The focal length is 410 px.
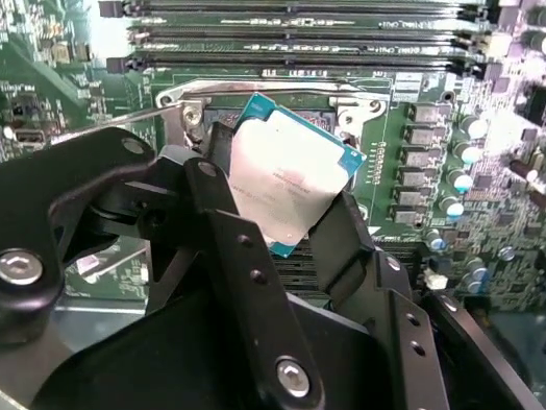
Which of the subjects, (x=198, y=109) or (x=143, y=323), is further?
(x=198, y=109)

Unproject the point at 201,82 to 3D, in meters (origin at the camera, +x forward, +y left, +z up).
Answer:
(0.182, 0.032, 0.054)

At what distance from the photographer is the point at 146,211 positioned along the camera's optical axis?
0.106 meters

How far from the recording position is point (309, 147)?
0.147 meters

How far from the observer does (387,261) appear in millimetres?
127

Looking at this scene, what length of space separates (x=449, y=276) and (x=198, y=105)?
0.166 m

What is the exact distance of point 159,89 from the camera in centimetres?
18.5

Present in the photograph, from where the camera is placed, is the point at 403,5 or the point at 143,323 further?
the point at 403,5

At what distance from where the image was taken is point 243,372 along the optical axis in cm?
6.4

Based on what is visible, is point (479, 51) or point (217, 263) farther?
point (479, 51)

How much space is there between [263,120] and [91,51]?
0.302ft

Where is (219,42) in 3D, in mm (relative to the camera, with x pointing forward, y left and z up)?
(173, 23, 69)

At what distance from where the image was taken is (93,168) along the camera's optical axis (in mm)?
90

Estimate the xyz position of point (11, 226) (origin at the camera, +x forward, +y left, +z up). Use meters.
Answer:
(0.066, 0.044, -0.004)

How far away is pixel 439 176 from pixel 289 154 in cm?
9.7

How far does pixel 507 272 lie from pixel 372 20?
15.9 cm

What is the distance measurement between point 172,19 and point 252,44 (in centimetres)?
3.5

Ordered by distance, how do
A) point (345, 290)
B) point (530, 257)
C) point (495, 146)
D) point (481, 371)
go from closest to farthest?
1. point (481, 371)
2. point (345, 290)
3. point (495, 146)
4. point (530, 257)

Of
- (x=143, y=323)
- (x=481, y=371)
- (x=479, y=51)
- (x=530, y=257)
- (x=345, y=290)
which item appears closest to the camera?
(x=143, y=323)

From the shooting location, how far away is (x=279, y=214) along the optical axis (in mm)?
159

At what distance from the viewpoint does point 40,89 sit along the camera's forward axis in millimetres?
184

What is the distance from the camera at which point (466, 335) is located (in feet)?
0.359

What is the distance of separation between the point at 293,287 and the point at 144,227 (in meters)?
0.142
